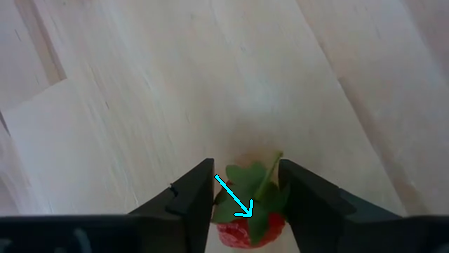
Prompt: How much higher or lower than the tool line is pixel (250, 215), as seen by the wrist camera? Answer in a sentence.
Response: It's 10 millimetres down.

